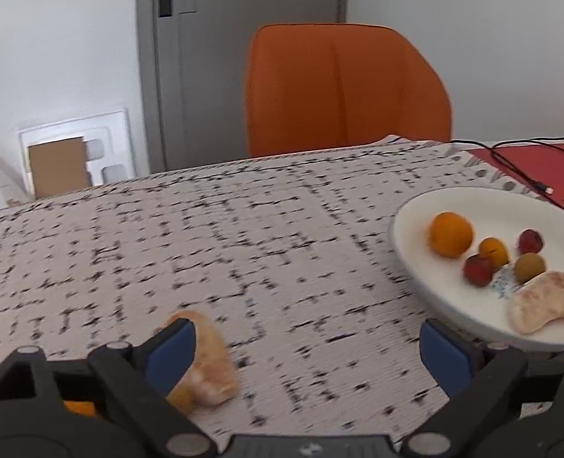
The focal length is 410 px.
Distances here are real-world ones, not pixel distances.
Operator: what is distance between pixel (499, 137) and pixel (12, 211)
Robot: 113.7cm.
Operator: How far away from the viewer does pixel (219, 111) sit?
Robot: 165.1cm.
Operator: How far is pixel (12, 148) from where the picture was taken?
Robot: 139.7cm.
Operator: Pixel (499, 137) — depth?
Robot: 102.4cm.
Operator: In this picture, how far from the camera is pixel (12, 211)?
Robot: 40.5cm.
